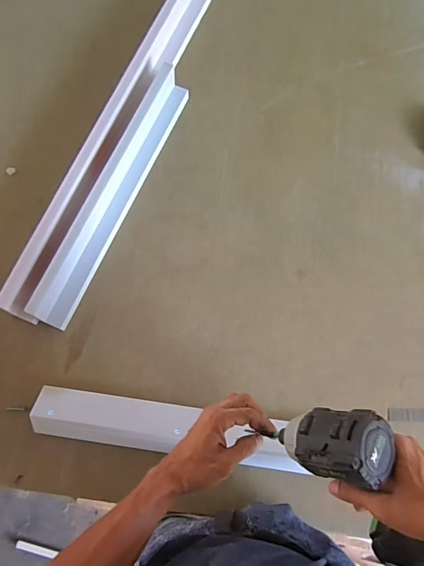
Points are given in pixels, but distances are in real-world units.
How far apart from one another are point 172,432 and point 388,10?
889mm

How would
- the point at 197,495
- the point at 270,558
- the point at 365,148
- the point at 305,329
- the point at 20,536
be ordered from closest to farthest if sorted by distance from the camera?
1. the point at 270,558
2. the point at 197,495
3. the point at 305,329
4. the point at 365,148
5. the point at 20,536

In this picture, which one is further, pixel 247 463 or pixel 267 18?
pixel 267 18

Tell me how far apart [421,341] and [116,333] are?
19.49 inches

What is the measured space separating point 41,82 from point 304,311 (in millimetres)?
625

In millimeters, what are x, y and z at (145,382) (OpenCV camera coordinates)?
(-105, 159, 630)

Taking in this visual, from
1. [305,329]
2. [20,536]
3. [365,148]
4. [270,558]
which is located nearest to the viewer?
[270,558]

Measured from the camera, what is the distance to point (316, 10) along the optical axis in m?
0.843

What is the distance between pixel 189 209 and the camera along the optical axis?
718mm

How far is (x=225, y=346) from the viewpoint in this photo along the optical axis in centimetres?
64.6

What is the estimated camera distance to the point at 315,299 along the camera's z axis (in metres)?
0.680

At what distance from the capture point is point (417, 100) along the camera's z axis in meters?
0.796

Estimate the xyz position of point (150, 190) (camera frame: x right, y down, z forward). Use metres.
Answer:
(-0.109, -0.162, 0.728)

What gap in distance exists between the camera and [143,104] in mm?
703

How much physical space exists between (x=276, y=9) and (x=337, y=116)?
258 mm

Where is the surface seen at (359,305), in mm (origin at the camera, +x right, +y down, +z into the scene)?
(244, 39, 677)

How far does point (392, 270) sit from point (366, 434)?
0.412 metres

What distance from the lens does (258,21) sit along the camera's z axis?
0.832 metres

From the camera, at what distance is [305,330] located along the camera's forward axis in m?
0.662

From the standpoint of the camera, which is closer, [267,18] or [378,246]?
[378,246]

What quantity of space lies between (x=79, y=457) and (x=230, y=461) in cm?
27.0

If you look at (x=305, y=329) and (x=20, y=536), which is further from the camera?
(x=20, y=536)

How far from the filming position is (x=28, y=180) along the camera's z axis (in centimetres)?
72.4
